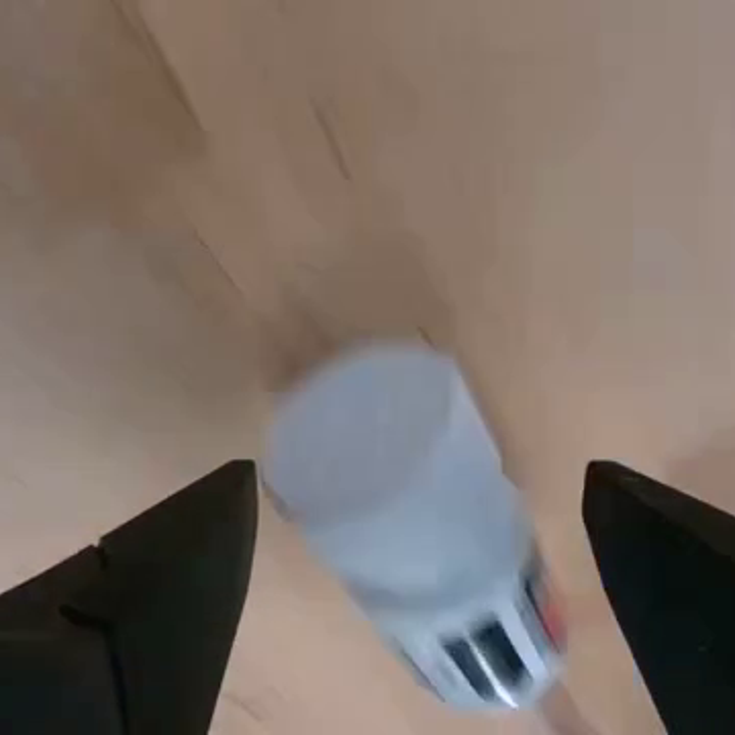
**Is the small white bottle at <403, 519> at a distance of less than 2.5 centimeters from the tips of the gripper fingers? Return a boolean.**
True

